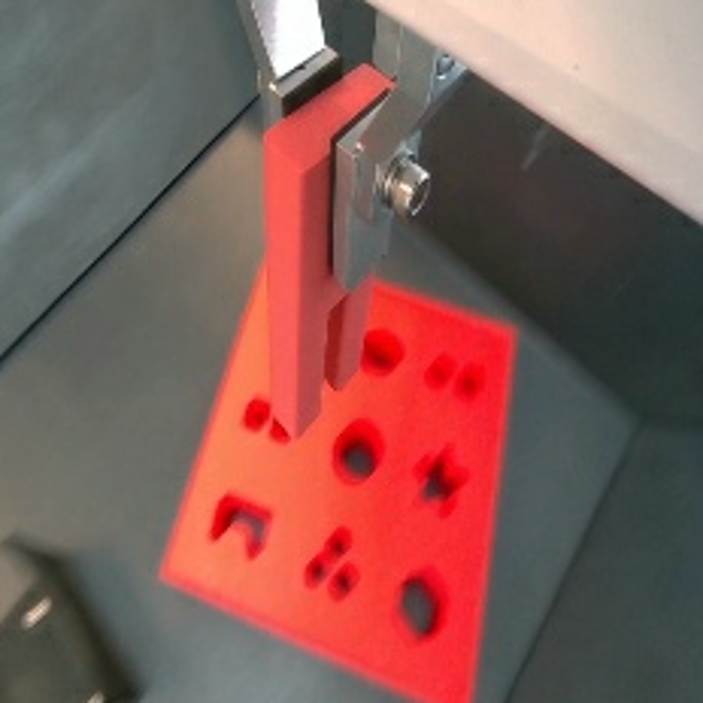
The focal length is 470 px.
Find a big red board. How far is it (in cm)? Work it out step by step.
Position in the image: (362, 540)
Opposite edges: (207, 428), (492, 523)
Apparent size = sqrt((492 - 207)^2 + (523 - 428)^2) = 300 px
Actual size: about 23.1 cm
Depth = focal length * actual size / apparent size = 470 * 23.1 / 300 = 36.2 cm
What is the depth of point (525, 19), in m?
0.068
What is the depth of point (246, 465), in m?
0.381
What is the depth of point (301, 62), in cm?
12.4
